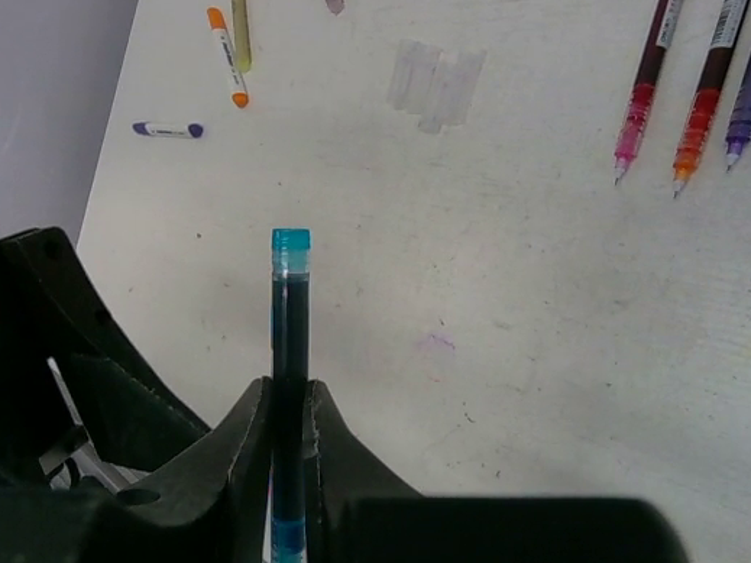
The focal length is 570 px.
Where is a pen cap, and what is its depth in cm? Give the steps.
Location: (290, 240)
Endpoints: (291, 229), (291, 274)
Apparent size = 274 - 229 = 45 px
True size: about 1.1 cm
Depth = focal length * true size / apparent size = 570 * 1.1 / 45 = 13.9 cm
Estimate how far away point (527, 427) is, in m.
0.289
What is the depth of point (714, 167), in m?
0.246
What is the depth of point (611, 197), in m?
0.274
